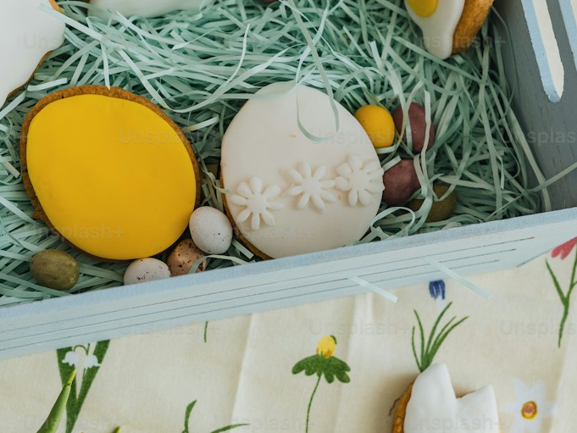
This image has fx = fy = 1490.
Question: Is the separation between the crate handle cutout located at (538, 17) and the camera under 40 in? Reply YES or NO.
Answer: YES.

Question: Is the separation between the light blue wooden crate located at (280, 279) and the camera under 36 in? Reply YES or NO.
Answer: YES.

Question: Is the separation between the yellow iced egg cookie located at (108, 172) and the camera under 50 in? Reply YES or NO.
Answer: YES.

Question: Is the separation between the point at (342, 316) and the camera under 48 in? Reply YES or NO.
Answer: YES.

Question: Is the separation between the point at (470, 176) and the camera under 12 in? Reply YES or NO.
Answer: NO.

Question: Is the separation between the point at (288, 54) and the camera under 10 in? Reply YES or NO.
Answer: NO.

